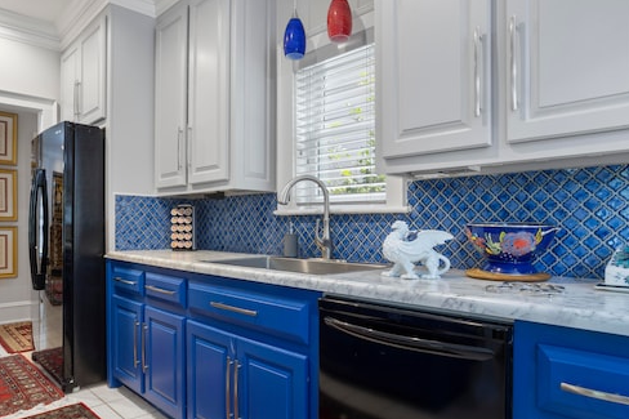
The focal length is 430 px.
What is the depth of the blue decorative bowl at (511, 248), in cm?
138.9
